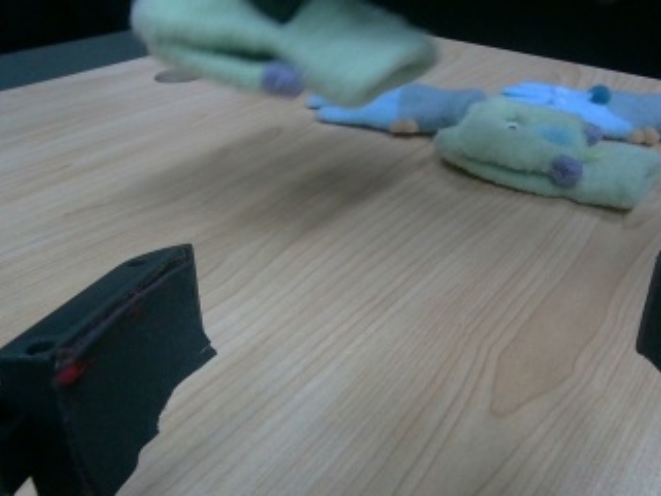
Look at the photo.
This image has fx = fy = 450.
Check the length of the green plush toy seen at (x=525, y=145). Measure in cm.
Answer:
11.4
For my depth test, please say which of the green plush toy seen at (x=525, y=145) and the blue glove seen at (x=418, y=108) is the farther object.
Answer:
blue glove
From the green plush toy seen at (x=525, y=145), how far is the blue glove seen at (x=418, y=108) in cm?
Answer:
9.3
